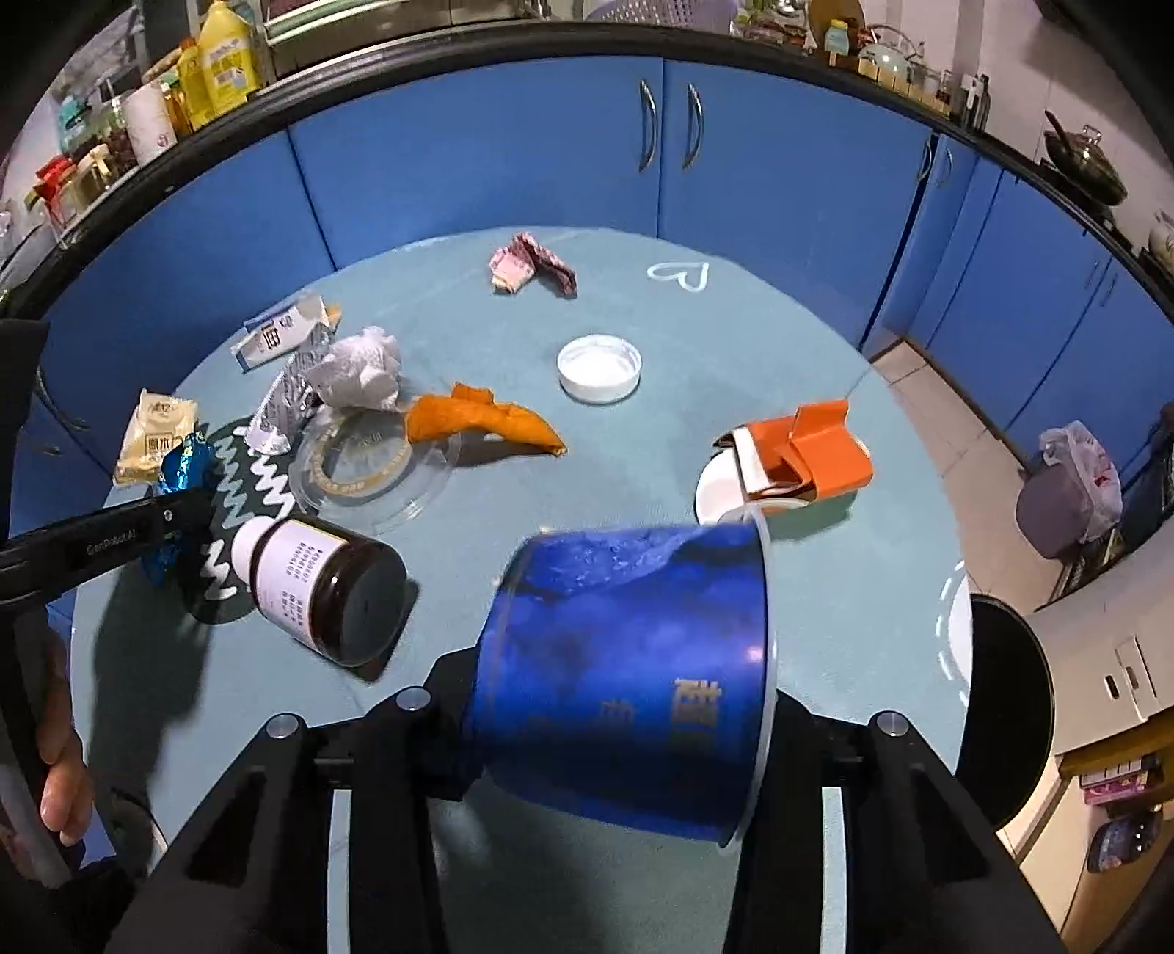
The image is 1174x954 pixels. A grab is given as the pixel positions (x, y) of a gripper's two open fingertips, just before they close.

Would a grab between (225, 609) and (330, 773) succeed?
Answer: No

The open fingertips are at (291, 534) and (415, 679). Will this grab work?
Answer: Yes

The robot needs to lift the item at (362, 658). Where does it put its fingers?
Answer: [[336, 520], [368, 693]]

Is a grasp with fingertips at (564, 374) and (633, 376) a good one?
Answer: No

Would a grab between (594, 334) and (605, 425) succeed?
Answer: Yes

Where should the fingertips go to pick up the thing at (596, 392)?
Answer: [[538, 376], [660, 374]]

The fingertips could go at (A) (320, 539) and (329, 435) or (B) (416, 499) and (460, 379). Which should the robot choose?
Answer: B

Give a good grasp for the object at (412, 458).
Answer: [[381, 506], [514, 378]]

